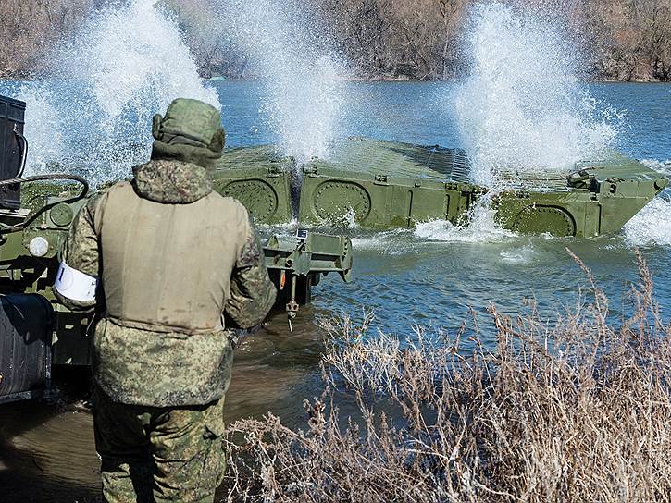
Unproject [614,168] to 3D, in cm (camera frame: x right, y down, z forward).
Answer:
(387, -115, 1509)

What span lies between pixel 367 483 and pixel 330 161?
33.3ft

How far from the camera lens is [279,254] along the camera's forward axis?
730cm

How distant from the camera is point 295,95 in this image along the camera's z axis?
20081 mm

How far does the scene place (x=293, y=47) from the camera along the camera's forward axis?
27.5 m

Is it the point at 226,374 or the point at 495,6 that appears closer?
the point at 226,374

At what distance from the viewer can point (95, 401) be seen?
3.96 meters

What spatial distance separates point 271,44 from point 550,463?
25.6 m

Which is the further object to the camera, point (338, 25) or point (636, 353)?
point (338, 25)

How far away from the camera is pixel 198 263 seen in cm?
375

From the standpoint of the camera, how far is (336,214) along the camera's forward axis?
1326 cm

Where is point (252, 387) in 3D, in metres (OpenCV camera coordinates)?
(-0.60, 0.98, 7.74)

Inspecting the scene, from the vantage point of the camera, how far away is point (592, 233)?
44.7 ft

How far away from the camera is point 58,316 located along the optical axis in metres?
6.17

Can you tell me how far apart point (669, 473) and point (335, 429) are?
140 centimetres

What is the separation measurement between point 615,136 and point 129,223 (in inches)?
1102

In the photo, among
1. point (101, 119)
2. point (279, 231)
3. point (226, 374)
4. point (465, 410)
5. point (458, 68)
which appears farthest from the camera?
point (458, 68)

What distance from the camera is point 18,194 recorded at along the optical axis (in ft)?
18.4

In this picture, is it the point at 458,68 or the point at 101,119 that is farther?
the point at 458,68

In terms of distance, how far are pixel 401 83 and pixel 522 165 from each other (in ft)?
144

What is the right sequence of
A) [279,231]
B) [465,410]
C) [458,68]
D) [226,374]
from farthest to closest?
1. [458,68]
2. [279,231]
3. [465,410]
4. [226,374]

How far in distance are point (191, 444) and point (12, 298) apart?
62.0 inches

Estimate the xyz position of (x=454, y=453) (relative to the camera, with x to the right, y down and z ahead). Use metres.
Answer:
(0.44, 0.74, 3.97)
